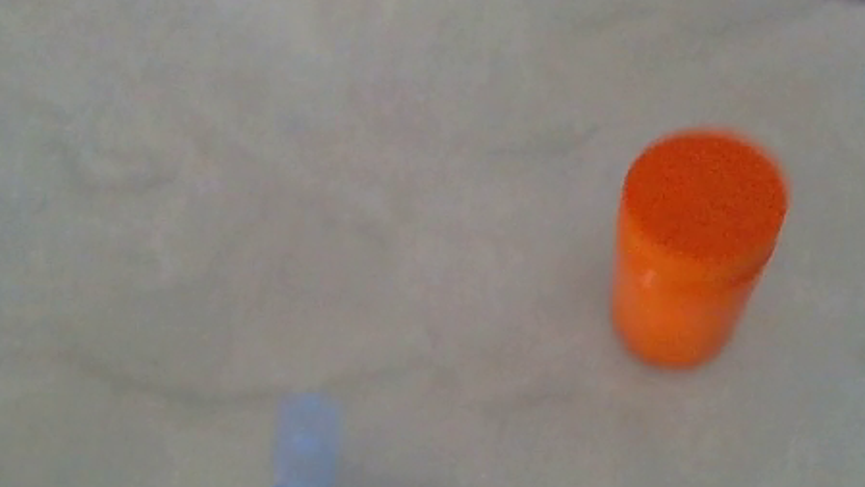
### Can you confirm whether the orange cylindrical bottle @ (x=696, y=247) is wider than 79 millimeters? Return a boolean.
False

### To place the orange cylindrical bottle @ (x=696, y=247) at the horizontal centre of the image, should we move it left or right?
left

